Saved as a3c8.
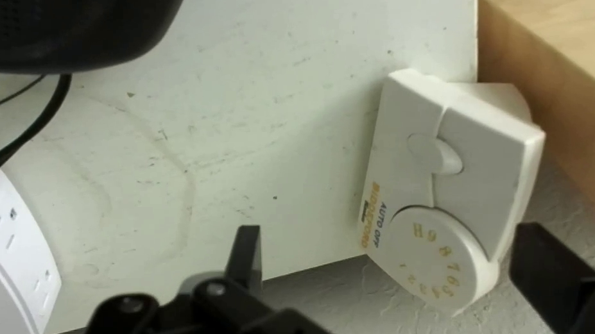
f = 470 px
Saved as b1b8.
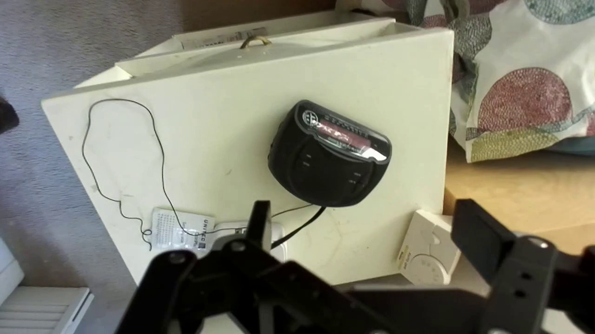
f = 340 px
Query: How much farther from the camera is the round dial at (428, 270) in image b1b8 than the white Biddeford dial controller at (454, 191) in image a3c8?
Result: 26.7 centimetres
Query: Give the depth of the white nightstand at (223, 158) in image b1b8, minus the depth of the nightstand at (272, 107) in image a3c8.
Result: 19.7 centimetres
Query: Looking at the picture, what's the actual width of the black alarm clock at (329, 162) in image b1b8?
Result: 13.5 centimetres
